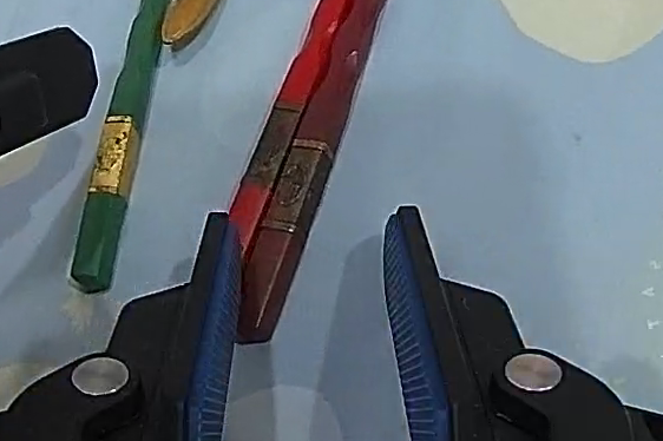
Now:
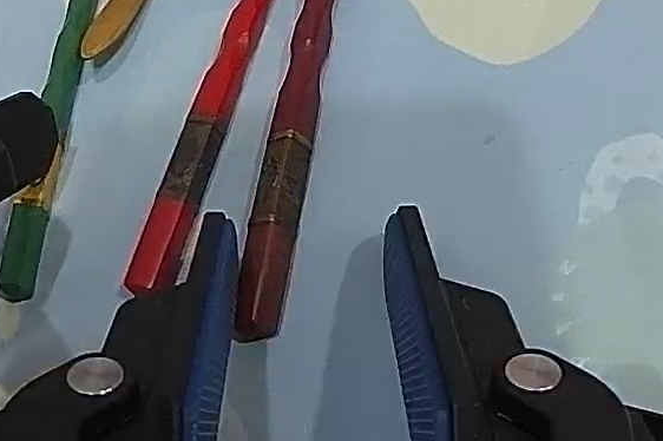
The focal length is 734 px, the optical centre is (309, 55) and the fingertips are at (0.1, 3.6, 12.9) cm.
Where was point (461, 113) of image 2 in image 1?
[551, 110]
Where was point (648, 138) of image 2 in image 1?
out of view
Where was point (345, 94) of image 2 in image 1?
[433, 88]
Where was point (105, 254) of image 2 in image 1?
[185, 242]
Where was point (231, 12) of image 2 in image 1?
[318, 0]
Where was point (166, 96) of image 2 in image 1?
[249, 83]
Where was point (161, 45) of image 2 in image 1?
[242, 31]
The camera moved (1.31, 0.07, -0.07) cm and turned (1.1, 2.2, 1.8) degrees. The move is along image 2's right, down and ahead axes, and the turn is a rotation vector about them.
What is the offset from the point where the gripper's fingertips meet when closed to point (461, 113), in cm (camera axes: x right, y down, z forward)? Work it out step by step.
In image 1: (551, 110)
Lens distortion: too large to triangulate
Depth ≈ 14.2 cm
Right of the camera = (x - centre x) × depth / focal length = (461 - 309) × 14.2 / 734 = 2.9 cm
Down from the camera = (y - centre y) × depth / focal length = (113 - 55) × 14.2 / 734 = 1.1 cm
Offset = (right, down, depth) - fingertips = (2.9, 1.1, 14.2) - (0.1, 3.6, 12.9) = (2.8, -2.5, 1.3) cm
Between the fingers? no
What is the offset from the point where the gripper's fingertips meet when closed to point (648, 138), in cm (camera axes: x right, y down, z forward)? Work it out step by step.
In image 1: out of view, so can't triangulate
Depth ≈ 12.8 cm
Right of the camera ≈ 6.4 cm
Down from the camera ≈ 1.6 cm
Offset = (right, down, depth) - fingertips = (6.4, 1.6, 12.8) - (0.1, 3.6, 12.9) = (6.3, -2.0, -0.1) cm
Between the fingers? no
